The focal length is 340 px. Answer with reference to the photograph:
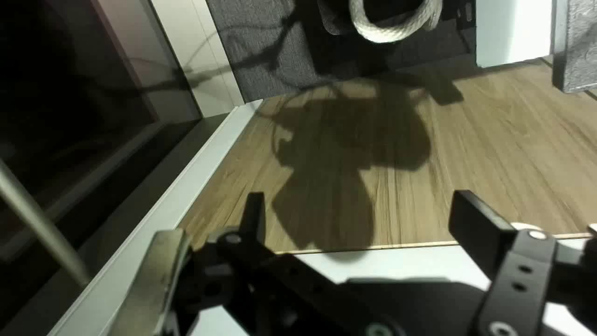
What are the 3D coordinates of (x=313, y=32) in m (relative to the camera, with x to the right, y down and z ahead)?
(0.059, -0.511, 1.292)

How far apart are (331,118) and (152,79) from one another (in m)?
0.82

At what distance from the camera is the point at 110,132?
4.288 feet

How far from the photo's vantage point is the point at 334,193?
75.0 cm

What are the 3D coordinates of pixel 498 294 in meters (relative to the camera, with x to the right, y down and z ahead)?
(0.048, 0.030, 0.082)

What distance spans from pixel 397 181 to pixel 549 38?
1.303 feet

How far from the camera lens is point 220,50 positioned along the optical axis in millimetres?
1404

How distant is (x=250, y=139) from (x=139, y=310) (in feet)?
3.62

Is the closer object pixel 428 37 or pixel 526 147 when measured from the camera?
pixel 526 147

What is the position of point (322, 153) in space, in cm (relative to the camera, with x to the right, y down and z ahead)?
(6.7, -3.9, 92.2)

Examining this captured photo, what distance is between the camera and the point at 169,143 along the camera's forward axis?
1463 mm

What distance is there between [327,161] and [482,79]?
0.53 m

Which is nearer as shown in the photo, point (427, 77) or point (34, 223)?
point (34, 223)

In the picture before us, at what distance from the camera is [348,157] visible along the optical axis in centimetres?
86.3

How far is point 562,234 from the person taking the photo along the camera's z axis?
19.39 inches

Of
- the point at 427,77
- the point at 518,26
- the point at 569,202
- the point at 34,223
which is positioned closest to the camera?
the point at 518,26

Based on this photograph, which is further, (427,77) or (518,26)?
(427,77)

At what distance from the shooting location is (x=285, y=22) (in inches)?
50.92

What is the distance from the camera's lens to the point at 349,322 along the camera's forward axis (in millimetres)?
71

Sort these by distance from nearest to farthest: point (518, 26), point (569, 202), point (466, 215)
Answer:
point (466, 215) → point (518, 26) → point (569, 202)

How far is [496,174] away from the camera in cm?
63.9

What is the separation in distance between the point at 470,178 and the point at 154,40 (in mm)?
1320

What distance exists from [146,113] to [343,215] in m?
1.09
